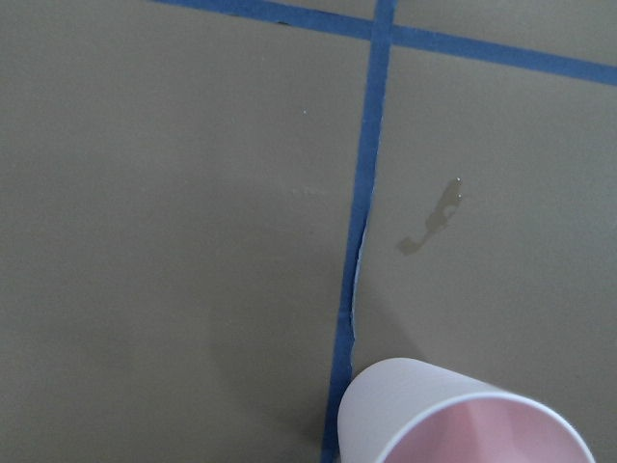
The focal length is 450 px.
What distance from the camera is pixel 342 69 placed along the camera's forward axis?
21.1 cm

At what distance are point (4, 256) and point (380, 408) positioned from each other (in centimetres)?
16.8

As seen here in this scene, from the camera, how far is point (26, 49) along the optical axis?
195mm

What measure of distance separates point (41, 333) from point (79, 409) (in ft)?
0.121

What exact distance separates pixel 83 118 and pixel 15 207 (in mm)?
48

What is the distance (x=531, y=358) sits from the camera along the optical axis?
21.9 cm

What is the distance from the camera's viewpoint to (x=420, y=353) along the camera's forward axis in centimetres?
21.2

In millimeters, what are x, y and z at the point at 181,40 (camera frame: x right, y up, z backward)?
(-57, 88, -203)

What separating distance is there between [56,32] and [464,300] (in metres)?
0.222

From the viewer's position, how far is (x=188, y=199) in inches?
7.93

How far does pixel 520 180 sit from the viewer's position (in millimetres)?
221

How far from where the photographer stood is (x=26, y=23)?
19.5 centimetres

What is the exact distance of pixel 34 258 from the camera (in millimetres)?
193

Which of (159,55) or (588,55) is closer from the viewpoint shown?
(159,55)

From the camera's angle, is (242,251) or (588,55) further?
(588,55)

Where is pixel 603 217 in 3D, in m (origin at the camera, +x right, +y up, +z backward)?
(0.148, 0.008, -0.225)

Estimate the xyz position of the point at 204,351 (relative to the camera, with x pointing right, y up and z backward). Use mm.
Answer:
(-47, -53, -201)

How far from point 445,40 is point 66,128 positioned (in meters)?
0.180

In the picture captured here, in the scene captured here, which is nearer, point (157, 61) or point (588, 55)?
point (157, 61)

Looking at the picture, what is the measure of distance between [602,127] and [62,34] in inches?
10.29

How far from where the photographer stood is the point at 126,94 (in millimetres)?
199
